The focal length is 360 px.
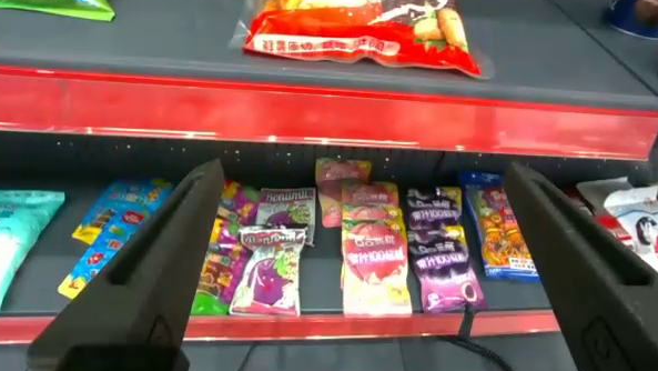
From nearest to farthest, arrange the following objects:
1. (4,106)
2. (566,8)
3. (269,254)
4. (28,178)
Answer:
(4,106)
(566,8)
(269,254)
(28,178)

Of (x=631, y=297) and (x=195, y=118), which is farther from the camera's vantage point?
(x=195, y=118)

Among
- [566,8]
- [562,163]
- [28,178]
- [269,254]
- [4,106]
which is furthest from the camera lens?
[562,163]

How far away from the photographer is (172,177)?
0.709 meters

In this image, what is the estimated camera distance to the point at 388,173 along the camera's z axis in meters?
0.755

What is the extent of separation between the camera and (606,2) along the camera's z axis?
439 mm

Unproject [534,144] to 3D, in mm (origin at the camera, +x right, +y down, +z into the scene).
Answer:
(160, -31, 284)

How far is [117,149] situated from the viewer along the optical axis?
26.19 inches

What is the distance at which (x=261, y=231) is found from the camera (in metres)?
0.619

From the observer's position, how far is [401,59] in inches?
10.74

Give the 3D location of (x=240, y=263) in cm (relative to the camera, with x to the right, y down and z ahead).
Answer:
(-14.2, 12.7, 59.3)

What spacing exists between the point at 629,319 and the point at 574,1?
48.7 centimetres

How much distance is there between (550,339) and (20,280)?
3.903 feet

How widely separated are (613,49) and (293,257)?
0.480m

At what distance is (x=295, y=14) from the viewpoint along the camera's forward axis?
26.4cm

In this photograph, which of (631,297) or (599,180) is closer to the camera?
(631,297)

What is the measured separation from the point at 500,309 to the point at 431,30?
510 millimetres

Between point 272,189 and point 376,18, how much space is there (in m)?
0.493

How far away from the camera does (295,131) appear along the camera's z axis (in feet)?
0.850

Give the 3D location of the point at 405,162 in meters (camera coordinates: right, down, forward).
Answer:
(0.153, -0.044, 0.734)

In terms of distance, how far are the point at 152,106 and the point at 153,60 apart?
3.0 centimetres

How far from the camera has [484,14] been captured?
1.228 feet

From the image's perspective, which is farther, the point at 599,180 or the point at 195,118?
the point at 599,180
